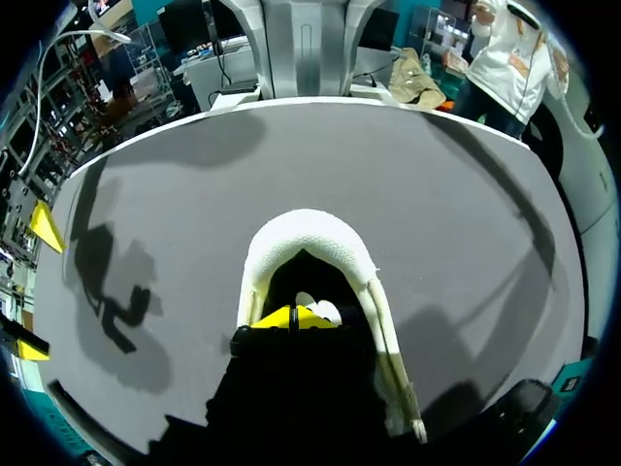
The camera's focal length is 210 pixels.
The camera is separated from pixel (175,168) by 25 cm.
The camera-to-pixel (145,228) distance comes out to 21 cm.
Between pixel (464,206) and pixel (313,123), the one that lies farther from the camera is pixel (313,123).
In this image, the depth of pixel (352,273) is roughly 8 cm.
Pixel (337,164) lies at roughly 24 cm from the camera.
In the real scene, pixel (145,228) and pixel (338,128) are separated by 30 cm, point to point.
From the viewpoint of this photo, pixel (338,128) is 27 cm away.
